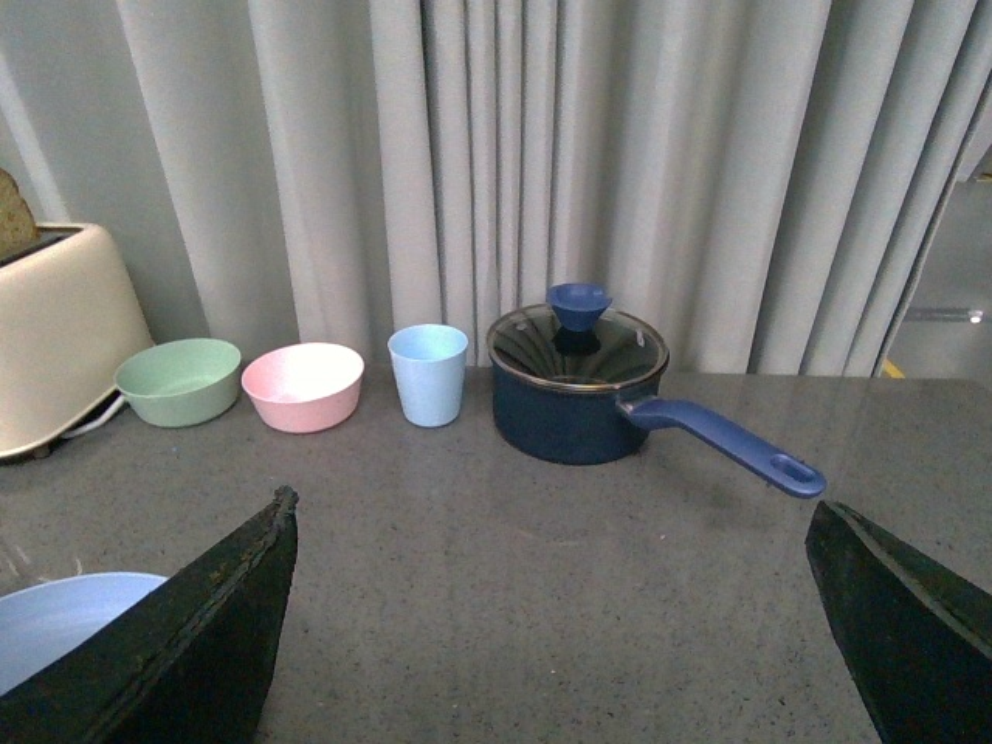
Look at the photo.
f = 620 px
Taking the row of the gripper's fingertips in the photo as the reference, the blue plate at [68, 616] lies below it.
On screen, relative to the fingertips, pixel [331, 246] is higher.
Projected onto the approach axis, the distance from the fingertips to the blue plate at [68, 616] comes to 17.9cm.
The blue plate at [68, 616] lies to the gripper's left.
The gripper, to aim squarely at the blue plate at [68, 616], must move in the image down.
